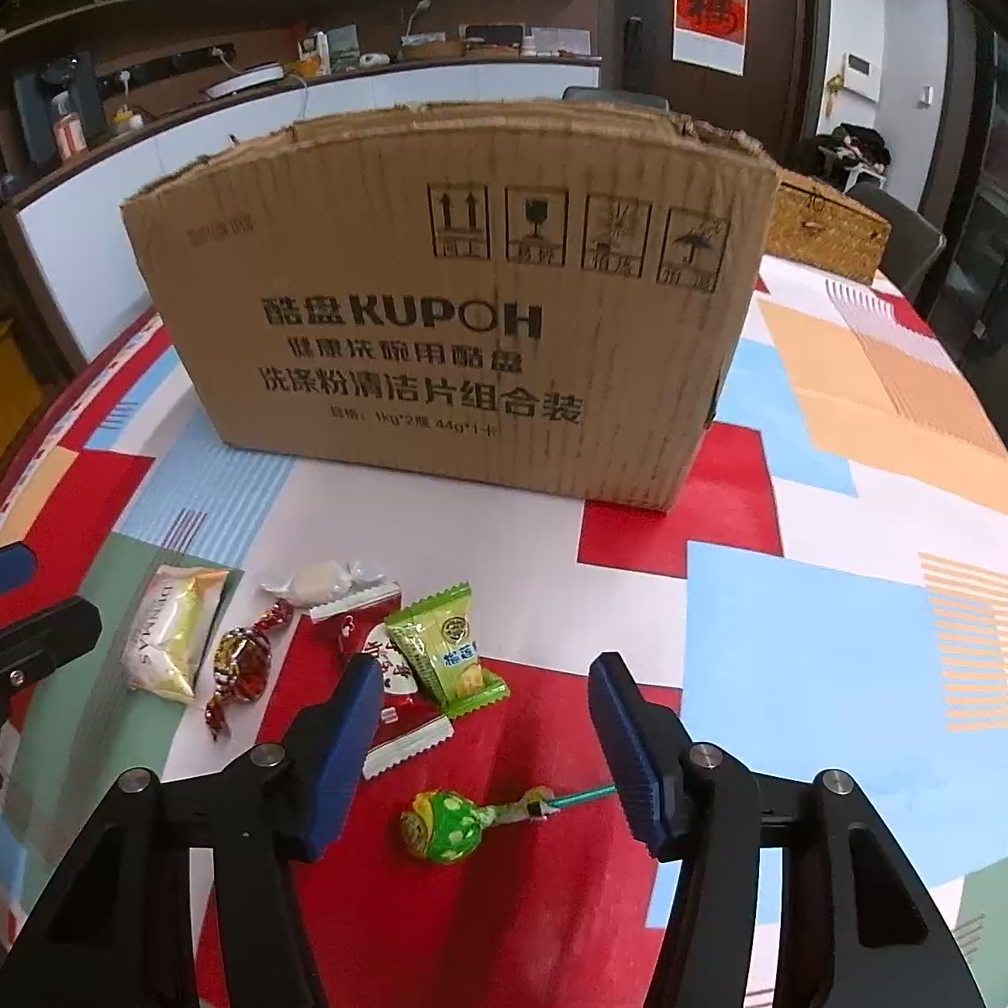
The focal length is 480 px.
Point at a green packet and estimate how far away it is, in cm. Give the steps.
Position in the image: (433, 635)
Edges: (424, 599), (471, 711)
Size in pixels = sqrt((471 - 424)**2 + (711 - 599)**2) = 121 px
True size ~ 4.2 cm
Depth = focal length * true size / size in pixels = 480 * 4.2 / 121 = 16.7 cm
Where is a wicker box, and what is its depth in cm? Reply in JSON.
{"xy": [825, 229], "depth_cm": 35.0}
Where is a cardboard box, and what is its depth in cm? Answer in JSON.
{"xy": [510, 291], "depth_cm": 12.9}
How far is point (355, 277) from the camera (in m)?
0.134
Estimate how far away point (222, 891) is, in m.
0.043
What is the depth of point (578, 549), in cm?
19.6
